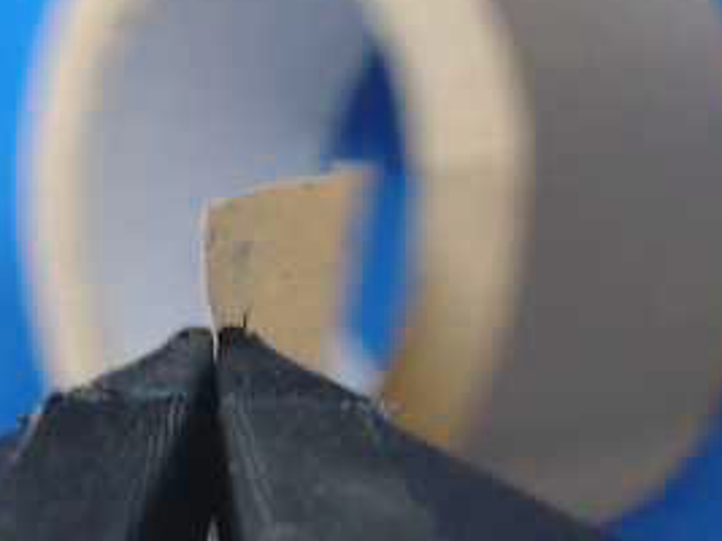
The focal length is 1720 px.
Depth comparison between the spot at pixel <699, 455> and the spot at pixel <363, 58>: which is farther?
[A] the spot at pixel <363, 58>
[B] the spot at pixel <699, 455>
[A] the spot at pixel <363, 58>
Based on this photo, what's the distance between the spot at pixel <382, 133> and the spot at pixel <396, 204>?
12 millimeters
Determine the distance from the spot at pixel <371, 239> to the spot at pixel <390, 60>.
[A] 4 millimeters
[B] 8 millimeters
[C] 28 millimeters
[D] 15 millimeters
[C] 28 millimeters
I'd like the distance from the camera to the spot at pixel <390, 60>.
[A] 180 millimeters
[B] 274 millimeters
[B] 274 millimeters
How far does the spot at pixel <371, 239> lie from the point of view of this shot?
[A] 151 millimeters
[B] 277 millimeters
[B] 277 millimeters
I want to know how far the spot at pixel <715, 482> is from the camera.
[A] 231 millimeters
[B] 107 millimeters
[A] 231 millimeters
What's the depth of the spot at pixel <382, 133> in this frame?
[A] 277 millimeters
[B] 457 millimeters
[A] 277 millimeters
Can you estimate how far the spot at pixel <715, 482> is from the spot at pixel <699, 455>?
4 millimeters
